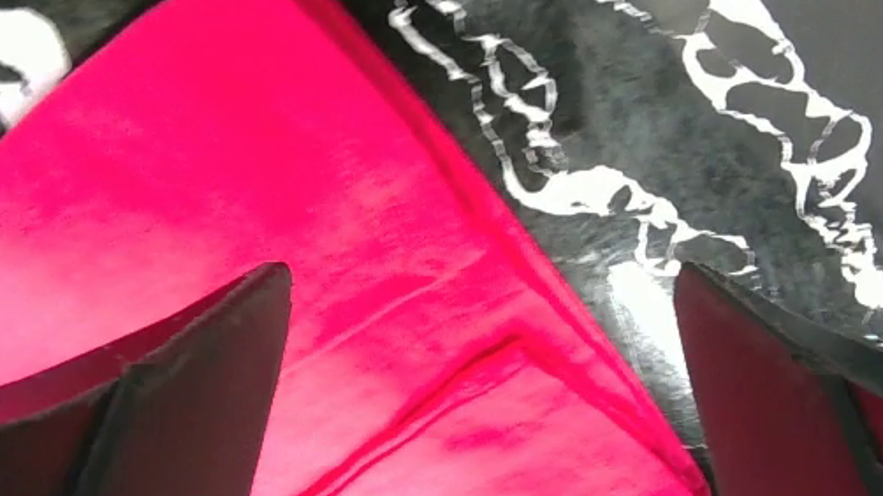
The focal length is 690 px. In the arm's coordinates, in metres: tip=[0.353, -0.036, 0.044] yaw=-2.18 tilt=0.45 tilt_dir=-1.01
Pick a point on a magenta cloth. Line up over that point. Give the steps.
Magenta cloth: pixel (468, 449)
Spot straight below the gripper: (458, 212)
Error right in the picture ≈ 0.001 m
Error up in the picture ≈ -0.086 m
Picture right, in the arm's axes = (cos(yaw), sin(yaw)) = (cos(-2.18), sin(-2.18)) = (-0.572, -0.820)
Picture up, in the arm's axes = (-sin(yaw), cos(yaw)) = (0.820, -0.572)
Move = error right · picture right + error up · picture up = 0.001 · (-0.572, -0.820) + (-0.086) · (0.820, -0.572) = (-0.071, 0.048) m
New position = tip + move = (0.353, -0.036) + (-0.071, 0.048) = (0.282, 0.012) m
Distance to move = √((-0.071)² + 0.048²) = 0.086 m
Lined up already (within 0.02 m)? 0.086 ≥ 0.02, so no
